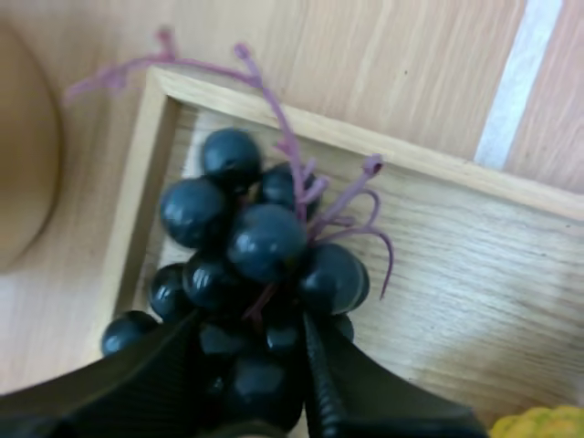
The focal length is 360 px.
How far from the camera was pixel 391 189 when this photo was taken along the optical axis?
0.13m

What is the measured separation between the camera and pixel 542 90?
133 mm

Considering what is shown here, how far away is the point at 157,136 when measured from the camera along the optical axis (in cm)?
12.7

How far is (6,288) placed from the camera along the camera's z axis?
16.6cm

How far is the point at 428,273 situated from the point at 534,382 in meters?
0.06

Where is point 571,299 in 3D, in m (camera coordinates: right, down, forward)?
(0.106, 0.029, 0.133)

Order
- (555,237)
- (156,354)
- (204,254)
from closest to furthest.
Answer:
(156,354) → (204,254) → (555,237)

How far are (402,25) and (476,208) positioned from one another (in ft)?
0.25

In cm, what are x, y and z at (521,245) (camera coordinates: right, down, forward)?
(8.6, 0.8, 13.2)

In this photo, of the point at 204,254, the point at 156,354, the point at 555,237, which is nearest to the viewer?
the point at 156,354

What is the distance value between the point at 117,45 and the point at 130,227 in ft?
0.26

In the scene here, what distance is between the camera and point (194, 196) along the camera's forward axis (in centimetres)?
9.8

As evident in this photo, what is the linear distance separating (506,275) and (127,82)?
172mm

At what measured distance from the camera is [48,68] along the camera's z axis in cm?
15.1

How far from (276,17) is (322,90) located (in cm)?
3.4

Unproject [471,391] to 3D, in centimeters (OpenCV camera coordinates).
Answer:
(7.1, 6.8, 14.1)

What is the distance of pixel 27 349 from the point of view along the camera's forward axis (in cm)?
16.8

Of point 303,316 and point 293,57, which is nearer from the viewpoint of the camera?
point 303,316

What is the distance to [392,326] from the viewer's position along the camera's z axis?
140 mm

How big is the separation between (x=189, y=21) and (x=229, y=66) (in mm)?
25

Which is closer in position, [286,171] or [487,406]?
[286,171]

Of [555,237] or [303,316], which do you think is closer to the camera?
[303,316]

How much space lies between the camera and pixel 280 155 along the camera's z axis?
136 millimetres
